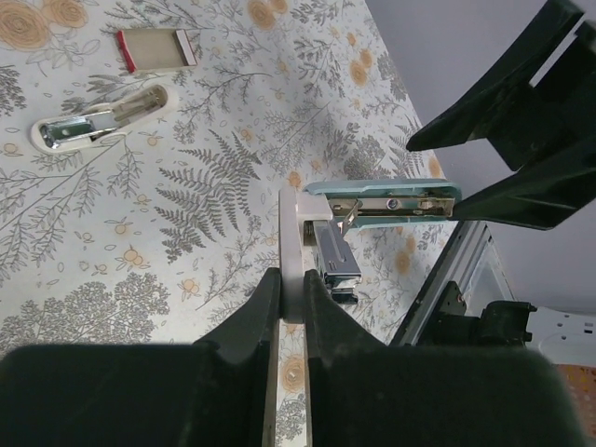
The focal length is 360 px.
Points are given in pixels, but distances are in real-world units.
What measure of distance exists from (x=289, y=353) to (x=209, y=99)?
294 millimetres

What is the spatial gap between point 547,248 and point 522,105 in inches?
24.87

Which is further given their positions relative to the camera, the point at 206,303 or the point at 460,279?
the point at 460,279

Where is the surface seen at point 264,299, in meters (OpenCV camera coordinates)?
(-0.010, 0.021, 0.106)

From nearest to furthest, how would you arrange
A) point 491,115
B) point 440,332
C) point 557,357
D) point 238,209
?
point 491,115, point 238,209, point 557,357, point 440,332

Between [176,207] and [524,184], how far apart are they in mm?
285

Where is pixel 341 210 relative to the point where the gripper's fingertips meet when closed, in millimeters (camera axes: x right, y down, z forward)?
(28, -29, 69)

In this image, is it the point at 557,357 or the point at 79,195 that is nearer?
the point at 79,195

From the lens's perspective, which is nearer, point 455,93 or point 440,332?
point 440,332

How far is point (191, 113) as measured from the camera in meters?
0.368

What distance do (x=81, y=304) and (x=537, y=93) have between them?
0.375 metres

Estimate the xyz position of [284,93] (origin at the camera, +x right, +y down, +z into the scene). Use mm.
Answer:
(-20, -170, 456)

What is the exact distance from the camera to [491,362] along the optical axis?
3.3cm

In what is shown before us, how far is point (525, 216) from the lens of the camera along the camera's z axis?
246 mm

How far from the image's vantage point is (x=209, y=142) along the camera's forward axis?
0.379m

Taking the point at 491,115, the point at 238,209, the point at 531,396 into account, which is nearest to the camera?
the point at 531,396

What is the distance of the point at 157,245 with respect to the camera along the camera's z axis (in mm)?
331

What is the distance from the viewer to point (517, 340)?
48.0 cm

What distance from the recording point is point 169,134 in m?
0.351

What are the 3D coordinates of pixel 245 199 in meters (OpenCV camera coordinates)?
(-0.060, -0.031, 0.399)

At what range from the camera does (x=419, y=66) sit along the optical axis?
67.1cm

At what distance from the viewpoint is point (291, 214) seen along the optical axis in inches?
6.85

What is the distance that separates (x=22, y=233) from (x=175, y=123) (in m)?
0.163

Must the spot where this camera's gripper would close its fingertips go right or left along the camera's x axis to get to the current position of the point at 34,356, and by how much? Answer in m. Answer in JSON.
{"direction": "left", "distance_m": 0.021}

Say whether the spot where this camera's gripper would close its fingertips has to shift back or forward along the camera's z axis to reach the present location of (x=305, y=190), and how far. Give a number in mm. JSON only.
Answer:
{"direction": "forward", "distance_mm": 61}

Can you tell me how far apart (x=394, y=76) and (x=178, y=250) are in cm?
49.1

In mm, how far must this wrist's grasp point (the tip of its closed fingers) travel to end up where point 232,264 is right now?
239
